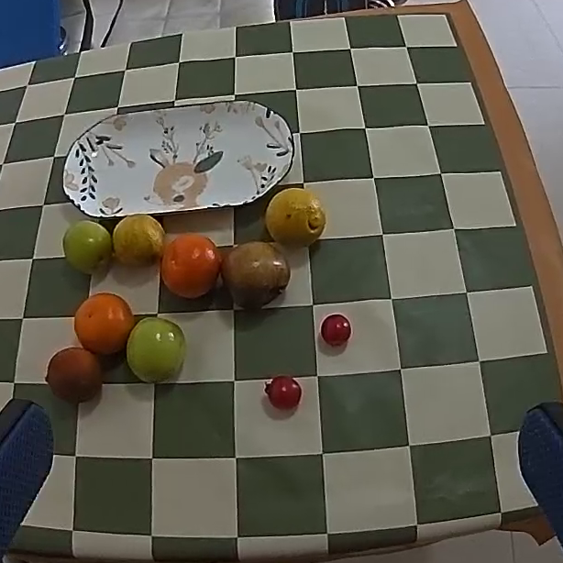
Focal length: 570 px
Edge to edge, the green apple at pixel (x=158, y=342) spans 6cm.
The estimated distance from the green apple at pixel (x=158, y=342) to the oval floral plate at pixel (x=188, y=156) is 24cm.
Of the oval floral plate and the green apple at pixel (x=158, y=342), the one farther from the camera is the oval floral plate.
